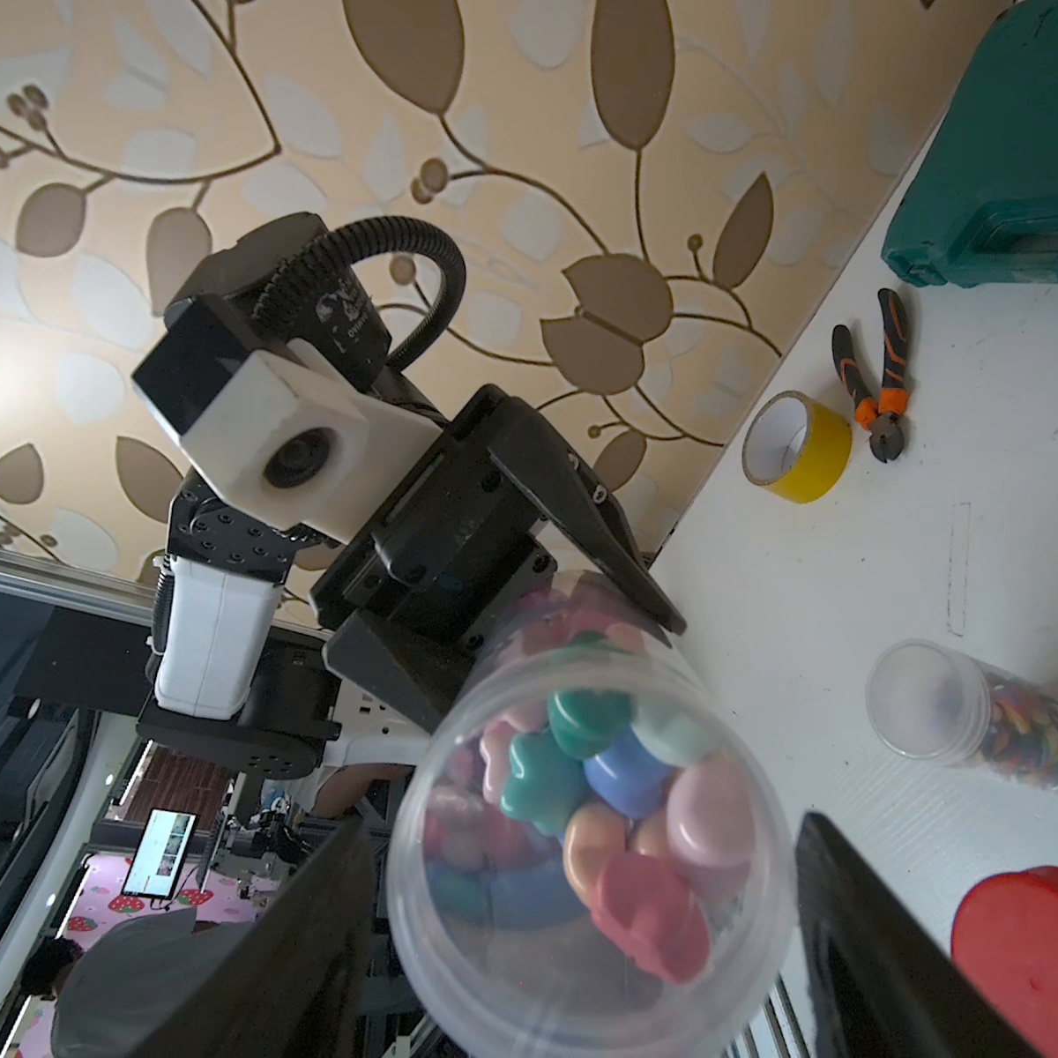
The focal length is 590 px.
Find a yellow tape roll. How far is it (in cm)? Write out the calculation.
Position in the image: (796, 446)
Endpoints: (752, 422), (839, 475)
Span in pixels = sqrt((839 - 752)**2 + (475 - 422)**2) = 102 px
Actual span ~ 10.1 cm
Distance = focal length * actual span / span in pixels = 590 * 10.1 / 102 = 58.4 cm
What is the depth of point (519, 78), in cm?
55.6
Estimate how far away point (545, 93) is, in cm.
56.3
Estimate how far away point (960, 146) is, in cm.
44.9
